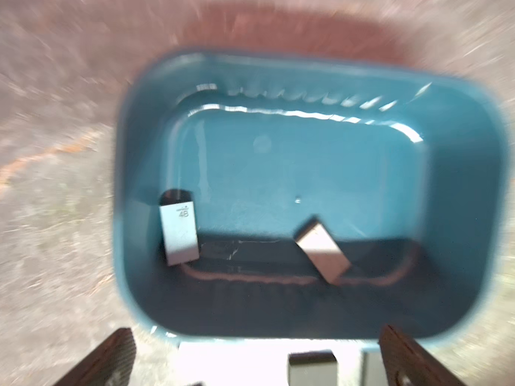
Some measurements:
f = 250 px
the dark grey eraser at <312, 369> lateral displacement from the jaws	Right 5 cm.
the white eraser at <175, 214> approach depth from fingertips	11 cm.
lateral move to align with the white eraser at <175, 214>	Left 6 cm.
sensor-to-dark grey eraser at <312, 369> distance	23 cm.
